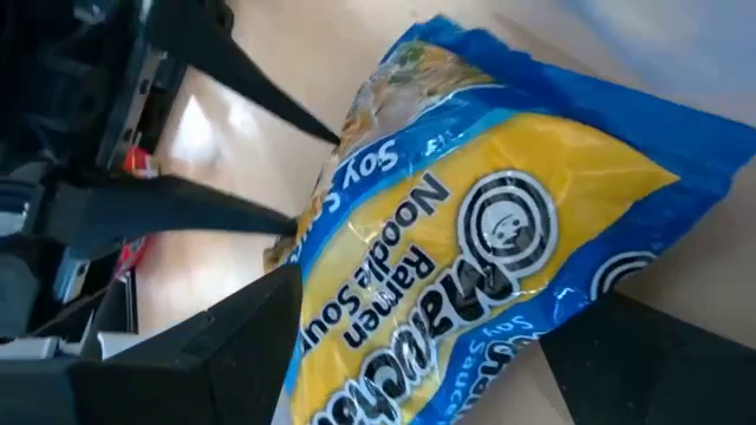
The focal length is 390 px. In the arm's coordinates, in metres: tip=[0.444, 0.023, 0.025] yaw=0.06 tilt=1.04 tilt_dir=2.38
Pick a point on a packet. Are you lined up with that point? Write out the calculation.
Packet: pixel (517, 176)
Where the gripper would land if lowered straight down: (413, 278)
Gap right in the image ~ 0.039 m
Gap up in the image ~ 0.016 m
Image right, in the arm's axes = (cos(yaw), sin(yaw)) = (cos(0.06), sin(0.06)) = (0.998, 0.060)
Image up, in the arm's axes = (-sin(yaw), cos(yaw)) = (-0.060, 0.998)
Move = gap right * image right + gap up * image up = 0.039 * (0.998, 0.060) + 0.016 * (-0.060, 0.998) = (0.038, 0.018) m
Goal = tip + move = (0.444, 0.023) + (0.038, 0.018) = (0.482, 0.041) m
Distance to move = sqrt(0.038**2 + 0.018**2) = 0.042 m
Lined up (within 0.02 m)? 0.042 >= 0.02, so no
